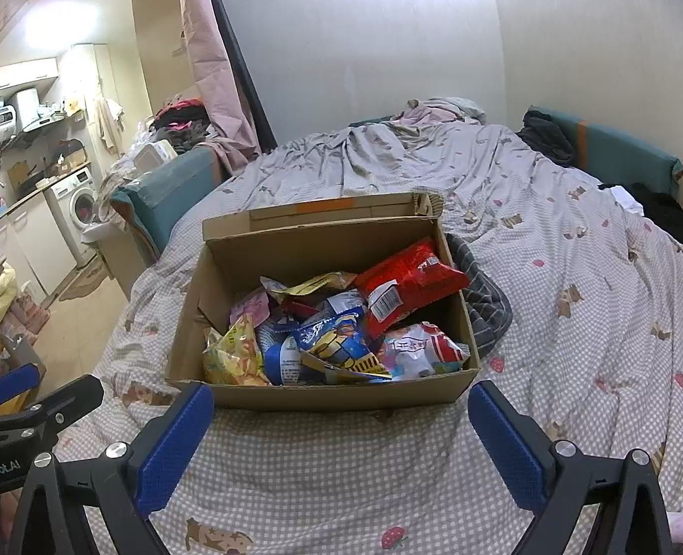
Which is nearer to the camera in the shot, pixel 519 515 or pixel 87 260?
pixel 519 515

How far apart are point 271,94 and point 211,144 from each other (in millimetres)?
731

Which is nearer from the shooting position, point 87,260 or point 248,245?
point 248,245

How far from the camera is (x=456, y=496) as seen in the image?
0.196 meters

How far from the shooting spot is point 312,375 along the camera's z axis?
0.283m

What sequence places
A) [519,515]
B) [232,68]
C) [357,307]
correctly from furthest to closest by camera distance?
[232,68], [357,307], [519,515]

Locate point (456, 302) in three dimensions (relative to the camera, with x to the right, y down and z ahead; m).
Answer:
(0.106, 0.022, 0.270)

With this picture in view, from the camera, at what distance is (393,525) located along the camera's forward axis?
0.187m

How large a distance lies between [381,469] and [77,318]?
203.4 cm

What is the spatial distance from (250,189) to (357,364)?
777 mm

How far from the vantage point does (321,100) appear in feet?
4.756

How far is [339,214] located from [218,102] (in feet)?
2.712

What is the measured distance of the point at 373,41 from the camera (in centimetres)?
127.3

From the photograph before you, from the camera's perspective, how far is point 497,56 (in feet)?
4.217

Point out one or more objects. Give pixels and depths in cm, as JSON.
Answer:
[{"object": "striped cloth", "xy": [486, 304], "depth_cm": 33.5}, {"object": "red bag", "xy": [411, 283], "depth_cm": 27.4}, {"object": "yellow bag", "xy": [236, 358], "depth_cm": 28.2}]

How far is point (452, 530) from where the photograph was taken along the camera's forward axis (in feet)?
0.562

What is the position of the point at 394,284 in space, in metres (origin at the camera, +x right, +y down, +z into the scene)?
(0.048, 0.006, 0.277)

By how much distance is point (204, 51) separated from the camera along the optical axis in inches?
34.24
